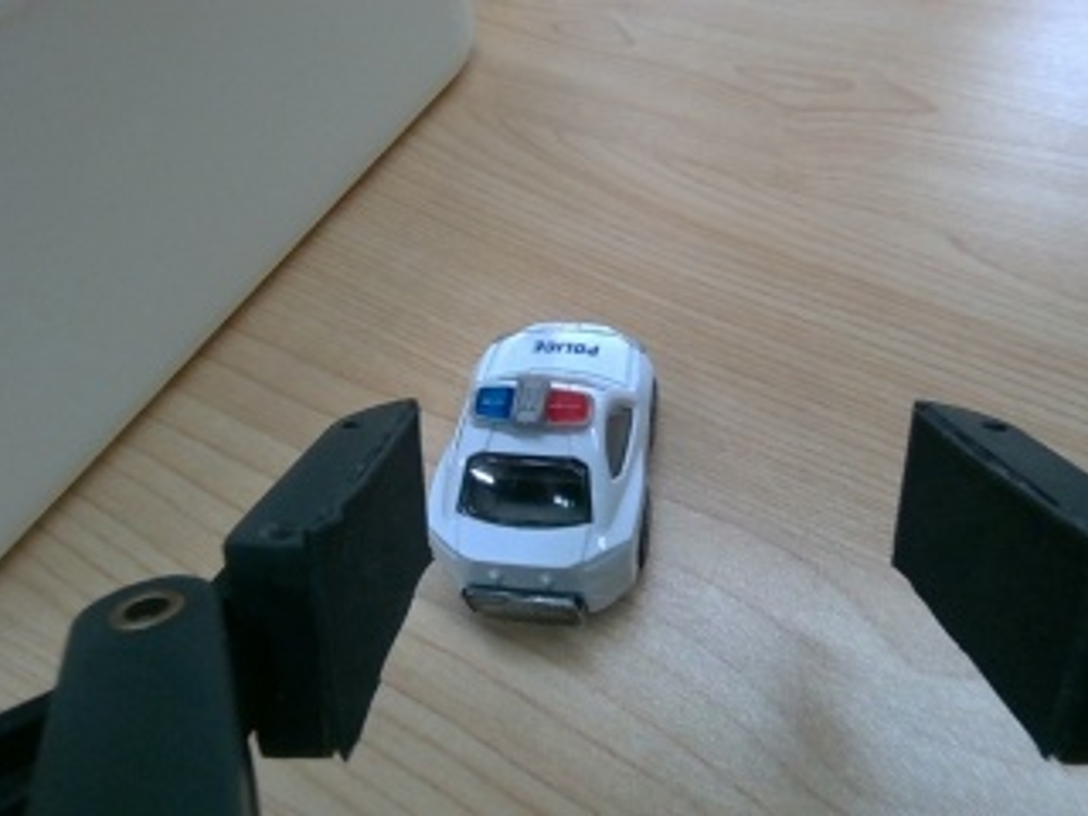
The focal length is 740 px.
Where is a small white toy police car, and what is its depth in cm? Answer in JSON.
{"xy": [542, 477], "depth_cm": 13.2}
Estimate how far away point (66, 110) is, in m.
0.133
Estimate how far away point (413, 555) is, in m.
0.093
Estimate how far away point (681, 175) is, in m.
0.212
